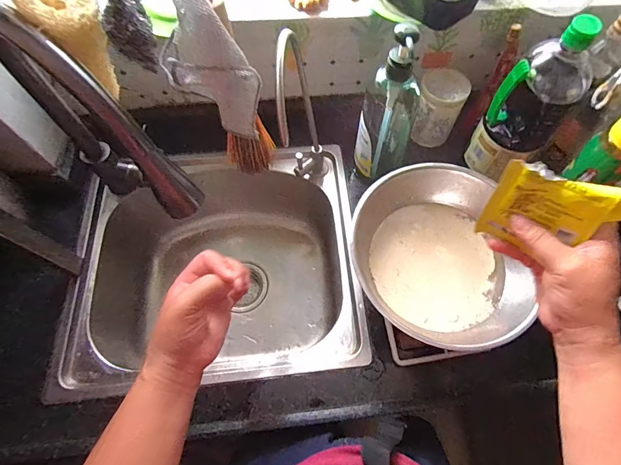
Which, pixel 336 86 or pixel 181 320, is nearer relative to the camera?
pixel 181 320

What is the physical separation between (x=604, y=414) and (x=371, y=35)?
0.573 meters

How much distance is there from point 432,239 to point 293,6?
1.365 feet

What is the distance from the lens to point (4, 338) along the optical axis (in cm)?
56.2

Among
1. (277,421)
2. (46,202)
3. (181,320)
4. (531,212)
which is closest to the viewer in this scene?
(531,212)

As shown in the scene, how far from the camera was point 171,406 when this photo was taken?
0.335m

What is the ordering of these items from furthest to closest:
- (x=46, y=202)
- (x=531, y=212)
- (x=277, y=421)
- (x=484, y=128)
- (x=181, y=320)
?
(x=46, y=202), (x=484, y=128), (x=277, y=421), (x=181, y=320), (x=531, y=212)

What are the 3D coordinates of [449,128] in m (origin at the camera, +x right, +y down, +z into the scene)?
(0.263, -0.197, 0.662)

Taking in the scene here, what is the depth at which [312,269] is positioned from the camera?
31.46 inches

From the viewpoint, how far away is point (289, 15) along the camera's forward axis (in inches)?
21.35

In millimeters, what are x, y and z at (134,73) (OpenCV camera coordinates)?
(-299, -272, 632)

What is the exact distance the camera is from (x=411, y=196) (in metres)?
0.570

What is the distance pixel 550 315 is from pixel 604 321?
40 millimetres

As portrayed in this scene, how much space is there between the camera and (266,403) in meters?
0.510

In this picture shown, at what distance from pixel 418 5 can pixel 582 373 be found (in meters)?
0.504

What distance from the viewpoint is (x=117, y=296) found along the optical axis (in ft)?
2.325

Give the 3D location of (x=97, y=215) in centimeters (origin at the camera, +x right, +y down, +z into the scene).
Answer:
(-37.5, -3.1, 66.4)

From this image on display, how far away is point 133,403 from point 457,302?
0.415m

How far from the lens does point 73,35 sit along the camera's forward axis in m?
0.340

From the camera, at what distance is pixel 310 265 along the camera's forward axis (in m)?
0.803

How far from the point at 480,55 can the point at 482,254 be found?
0.361 meters

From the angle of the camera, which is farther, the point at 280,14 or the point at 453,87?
the point at 453,87

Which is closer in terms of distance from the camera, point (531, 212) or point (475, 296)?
point (531, 212)
